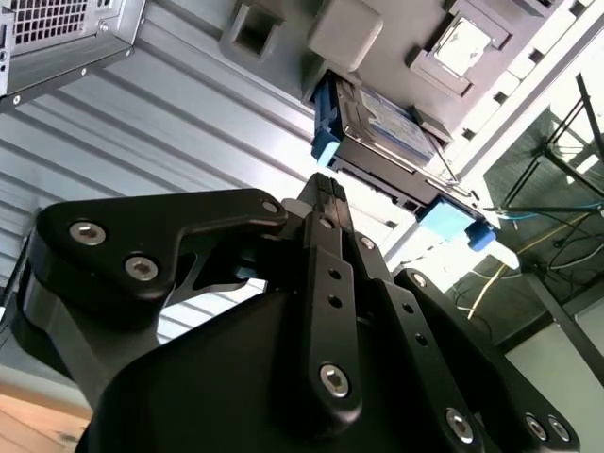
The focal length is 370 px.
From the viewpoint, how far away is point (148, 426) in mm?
52

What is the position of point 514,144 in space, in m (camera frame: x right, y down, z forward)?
(0.697, -0.261, 1.206)

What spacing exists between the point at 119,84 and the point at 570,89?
1266mm

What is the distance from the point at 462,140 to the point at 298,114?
158mm

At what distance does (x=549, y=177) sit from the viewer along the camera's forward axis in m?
1.239

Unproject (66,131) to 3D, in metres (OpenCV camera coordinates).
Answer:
(-0.228, -0.091, 0.359)

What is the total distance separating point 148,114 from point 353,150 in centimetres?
23.7

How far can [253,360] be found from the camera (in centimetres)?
7.0

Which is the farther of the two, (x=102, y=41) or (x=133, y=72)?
(x=133, y=72)

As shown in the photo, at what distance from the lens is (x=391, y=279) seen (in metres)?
0.115

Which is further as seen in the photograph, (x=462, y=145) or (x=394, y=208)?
(x=394, y=208)

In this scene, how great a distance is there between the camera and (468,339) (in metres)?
0.100

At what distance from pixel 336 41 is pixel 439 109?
185 millimetres

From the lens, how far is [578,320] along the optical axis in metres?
1.154

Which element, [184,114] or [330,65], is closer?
[330,65]

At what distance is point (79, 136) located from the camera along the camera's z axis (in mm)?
362

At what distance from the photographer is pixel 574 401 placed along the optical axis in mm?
1321
